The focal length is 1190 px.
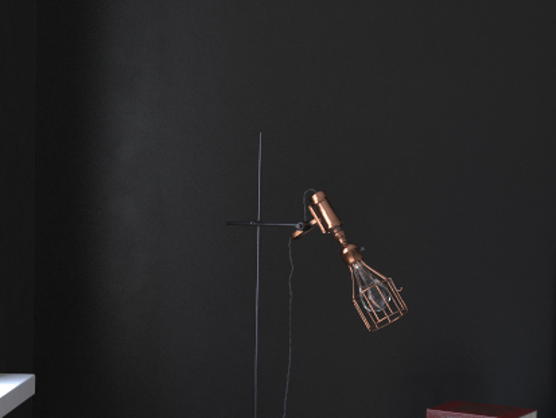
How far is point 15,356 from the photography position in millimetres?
4964

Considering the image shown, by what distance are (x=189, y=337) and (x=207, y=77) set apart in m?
1.16

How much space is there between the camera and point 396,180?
17.4ft

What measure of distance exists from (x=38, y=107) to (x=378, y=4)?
1567 millimetres

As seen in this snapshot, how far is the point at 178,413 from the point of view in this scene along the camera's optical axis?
5305 millimetres

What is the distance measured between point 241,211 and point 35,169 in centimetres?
95

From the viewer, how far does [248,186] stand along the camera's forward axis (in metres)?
5.30

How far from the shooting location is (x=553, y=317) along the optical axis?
208 inches

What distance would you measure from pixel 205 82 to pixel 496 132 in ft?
4.21

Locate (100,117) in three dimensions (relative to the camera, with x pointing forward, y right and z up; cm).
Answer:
(530, -79, 41)

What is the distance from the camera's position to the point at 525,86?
528cm

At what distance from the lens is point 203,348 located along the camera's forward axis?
209 inches

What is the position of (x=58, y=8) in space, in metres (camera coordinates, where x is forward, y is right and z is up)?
(5.31, -0.98, 0.89)

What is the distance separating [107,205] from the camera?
5304 mm

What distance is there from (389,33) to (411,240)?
2.98 ft

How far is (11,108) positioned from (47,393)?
1330 millimetres

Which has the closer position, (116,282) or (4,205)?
(4,205)

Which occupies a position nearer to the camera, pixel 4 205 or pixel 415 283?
pixel 4 205

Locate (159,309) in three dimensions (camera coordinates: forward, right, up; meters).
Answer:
(5.30, -0.53, -0.45)

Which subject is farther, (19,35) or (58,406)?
(58,406)

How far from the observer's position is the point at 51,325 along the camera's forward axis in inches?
209
